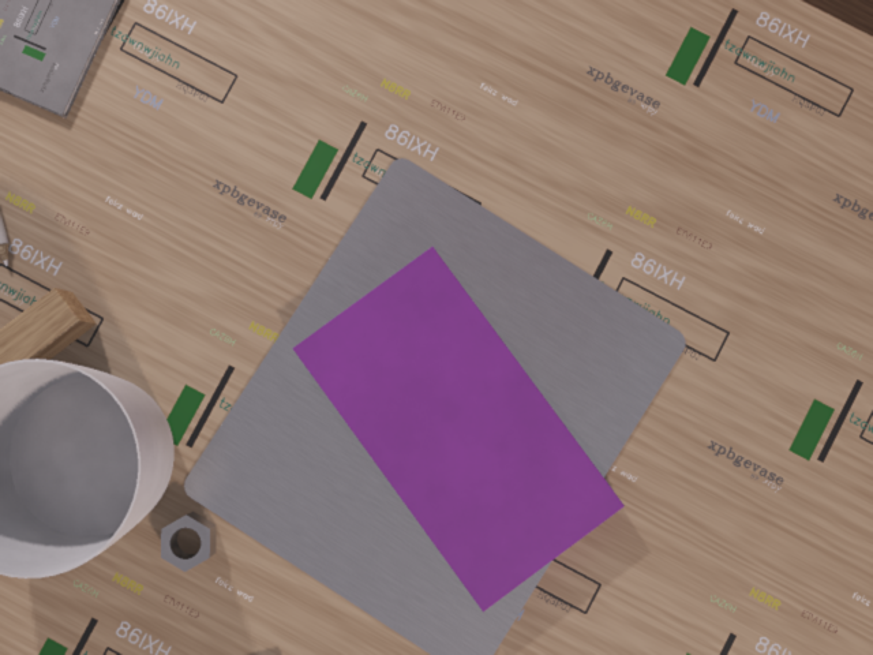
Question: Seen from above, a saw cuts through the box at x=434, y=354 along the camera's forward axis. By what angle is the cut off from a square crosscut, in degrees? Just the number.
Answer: 54

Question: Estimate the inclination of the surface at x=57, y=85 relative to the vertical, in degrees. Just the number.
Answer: 90

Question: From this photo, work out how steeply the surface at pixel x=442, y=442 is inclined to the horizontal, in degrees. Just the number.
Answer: 0

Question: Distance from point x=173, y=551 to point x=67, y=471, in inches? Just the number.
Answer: 4.3

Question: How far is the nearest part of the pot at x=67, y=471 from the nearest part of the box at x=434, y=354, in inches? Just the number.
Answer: 4.6

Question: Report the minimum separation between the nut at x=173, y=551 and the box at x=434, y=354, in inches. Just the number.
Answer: 5.3

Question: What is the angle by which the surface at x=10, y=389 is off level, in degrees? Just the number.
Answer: 85

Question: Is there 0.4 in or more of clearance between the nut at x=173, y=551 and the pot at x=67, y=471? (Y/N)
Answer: Y

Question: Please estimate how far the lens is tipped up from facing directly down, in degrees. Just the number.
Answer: 3

